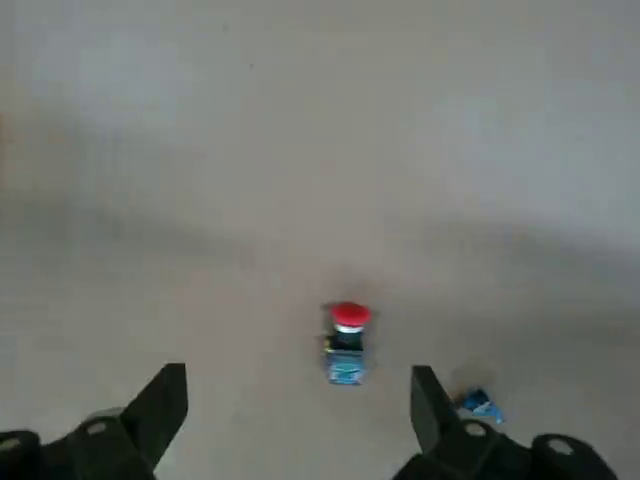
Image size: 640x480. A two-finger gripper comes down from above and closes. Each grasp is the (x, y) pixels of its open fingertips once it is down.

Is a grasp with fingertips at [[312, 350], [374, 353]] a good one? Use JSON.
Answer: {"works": true}

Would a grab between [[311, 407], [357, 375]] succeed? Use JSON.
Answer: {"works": false, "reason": "finger_hits_object"}

